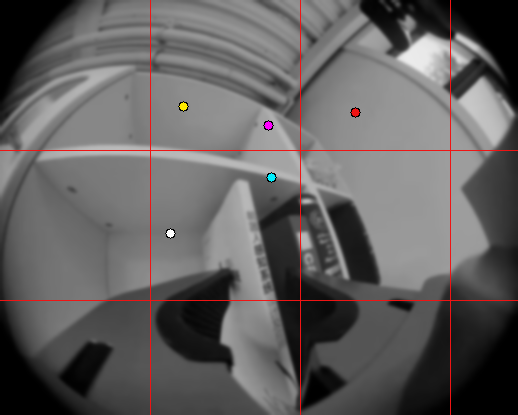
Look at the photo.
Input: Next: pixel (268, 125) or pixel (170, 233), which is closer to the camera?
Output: pixel (170, 233)
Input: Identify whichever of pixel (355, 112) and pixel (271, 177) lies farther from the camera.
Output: pixel (355, 112)
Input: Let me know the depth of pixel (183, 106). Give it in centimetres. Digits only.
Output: 25.5
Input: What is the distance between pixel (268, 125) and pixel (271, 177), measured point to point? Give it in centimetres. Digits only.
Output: 23.5
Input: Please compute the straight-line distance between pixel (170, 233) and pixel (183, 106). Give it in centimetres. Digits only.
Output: 34.8
